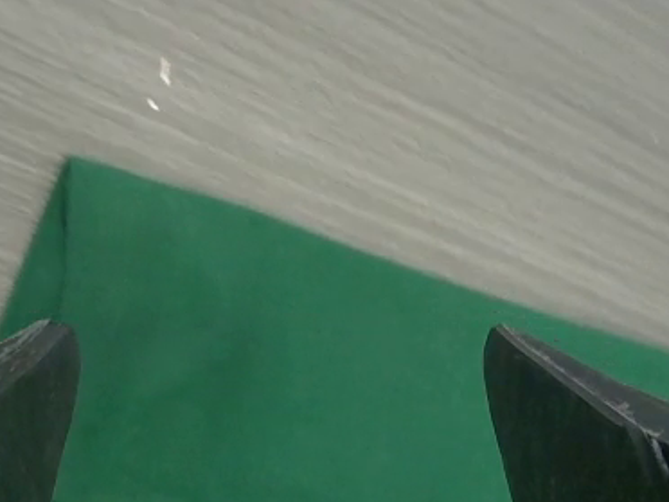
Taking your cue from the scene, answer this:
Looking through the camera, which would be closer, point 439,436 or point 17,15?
point 17,15

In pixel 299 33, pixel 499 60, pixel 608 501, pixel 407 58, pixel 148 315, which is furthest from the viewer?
pixel 499 60

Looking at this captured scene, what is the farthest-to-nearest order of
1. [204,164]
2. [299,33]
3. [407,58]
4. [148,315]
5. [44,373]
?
1. [407,58]
2. [299,33]
3. [204,164]
4. [148,315]
5. [44,373]

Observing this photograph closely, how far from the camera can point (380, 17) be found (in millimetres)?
366

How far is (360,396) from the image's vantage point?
0.992 ft

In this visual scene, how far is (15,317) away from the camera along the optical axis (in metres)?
0.253

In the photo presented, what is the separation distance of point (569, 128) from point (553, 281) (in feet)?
0.305

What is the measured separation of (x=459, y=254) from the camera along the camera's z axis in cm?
34.8

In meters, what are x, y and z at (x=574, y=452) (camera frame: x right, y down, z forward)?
(0.036, 0.030, 0.107)

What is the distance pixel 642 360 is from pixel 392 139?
173 millimetres

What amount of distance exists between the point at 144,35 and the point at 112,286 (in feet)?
0.374

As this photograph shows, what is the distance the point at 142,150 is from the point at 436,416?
0.171m

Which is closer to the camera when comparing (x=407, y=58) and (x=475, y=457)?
(x=475, y=457)

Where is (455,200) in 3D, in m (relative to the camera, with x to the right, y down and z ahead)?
(0.060, -0.025, 0.355)

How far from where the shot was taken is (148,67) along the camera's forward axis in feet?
0.992

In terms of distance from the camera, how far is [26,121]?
0.273 metres

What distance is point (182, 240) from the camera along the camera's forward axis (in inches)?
11.30

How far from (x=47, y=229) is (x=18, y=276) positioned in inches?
0.83

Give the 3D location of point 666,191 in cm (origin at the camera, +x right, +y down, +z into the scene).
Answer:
(19.4, -3.5, 42.3)

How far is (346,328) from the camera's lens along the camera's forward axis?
30.9 centimetres

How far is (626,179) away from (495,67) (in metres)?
0.101

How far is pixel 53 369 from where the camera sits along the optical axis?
0.133 meters

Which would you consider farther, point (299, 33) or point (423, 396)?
point (299, 33)
